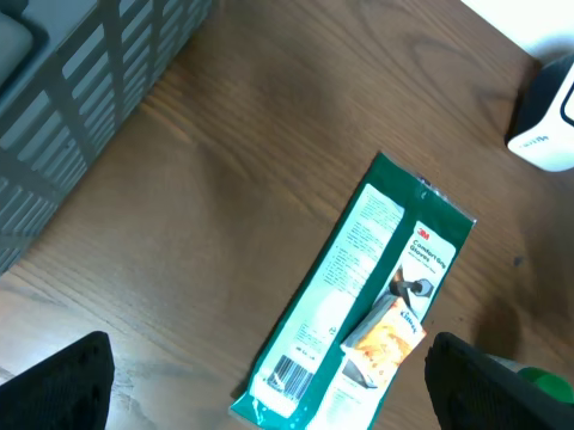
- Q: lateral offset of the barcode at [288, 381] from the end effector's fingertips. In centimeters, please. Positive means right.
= 1.6
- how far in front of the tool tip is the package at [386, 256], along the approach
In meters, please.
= 0.275
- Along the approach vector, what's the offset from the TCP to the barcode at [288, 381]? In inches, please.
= 7.3
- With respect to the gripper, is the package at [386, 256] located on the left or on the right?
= right
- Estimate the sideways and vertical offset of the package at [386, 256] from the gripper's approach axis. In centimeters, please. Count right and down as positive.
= 11.9, 14.4
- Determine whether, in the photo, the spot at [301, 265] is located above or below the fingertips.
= above
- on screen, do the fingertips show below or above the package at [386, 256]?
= below
